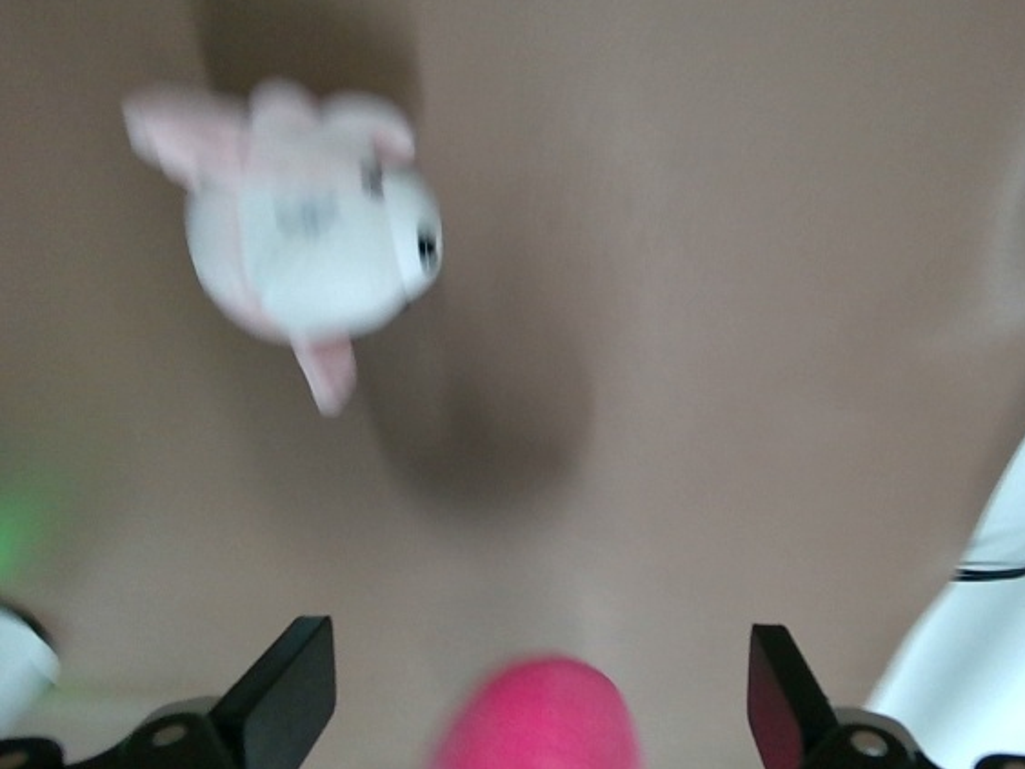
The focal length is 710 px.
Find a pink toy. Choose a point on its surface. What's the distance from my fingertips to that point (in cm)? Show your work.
Where the fingertips would meet: at (542, 666), depth: about 16.4 cm
Pink toy: at (313, 220), depth: about 34.7 cm
Ahead = object depth - fingertip depth = 34.7 - 16.4 = 18.3 cm
Right of the fingertips: about -12.5 cm
Down from the fingertips: about -15.1 cm
Total distance = sqrt(ahead^2 + right^2 + down^2) = sqrt(18.3^2 + (-12.5)^2 + (-15.1)^2) = 26.8 cm
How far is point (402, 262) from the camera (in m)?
0.376
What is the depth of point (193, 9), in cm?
37.6
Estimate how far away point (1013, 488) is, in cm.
66.2
